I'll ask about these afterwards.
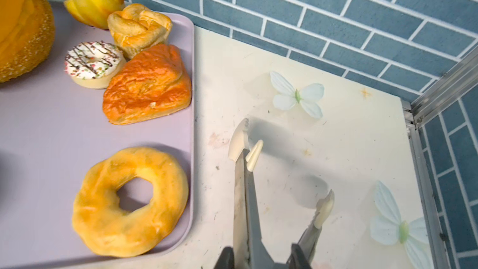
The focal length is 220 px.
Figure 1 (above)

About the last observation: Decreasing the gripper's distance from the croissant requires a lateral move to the left.
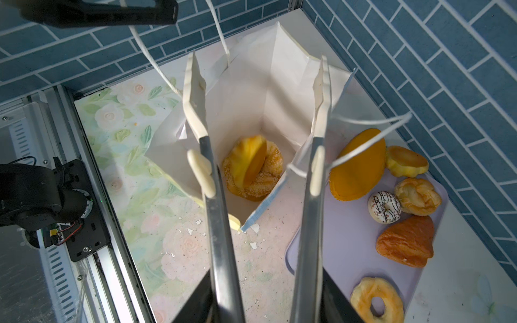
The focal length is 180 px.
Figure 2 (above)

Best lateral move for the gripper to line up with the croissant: right.
